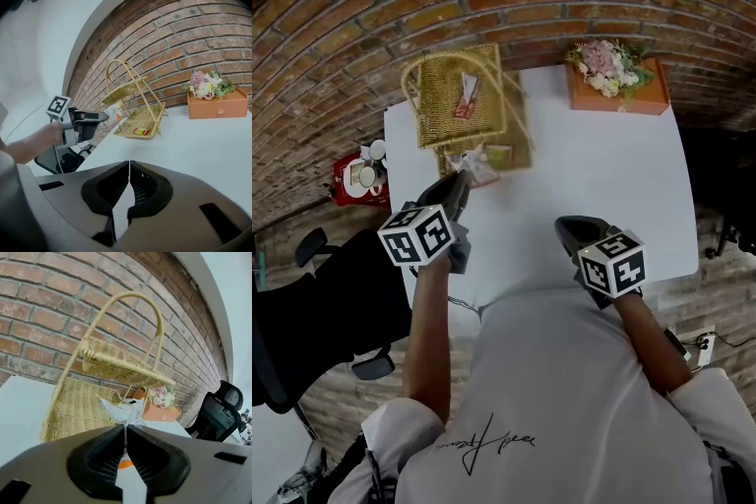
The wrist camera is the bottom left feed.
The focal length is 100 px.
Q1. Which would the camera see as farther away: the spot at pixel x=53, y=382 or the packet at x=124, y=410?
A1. the spot at pixel x=53, y=382

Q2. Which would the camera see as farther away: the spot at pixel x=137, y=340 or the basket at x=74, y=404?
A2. the spot at pixel x=137, y=340

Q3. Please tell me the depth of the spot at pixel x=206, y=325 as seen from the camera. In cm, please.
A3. 51cm

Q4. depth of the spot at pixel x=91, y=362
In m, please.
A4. 0.10m

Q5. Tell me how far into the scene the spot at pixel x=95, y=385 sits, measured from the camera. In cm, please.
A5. 36cm

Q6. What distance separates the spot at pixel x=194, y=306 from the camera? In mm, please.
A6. 407mm

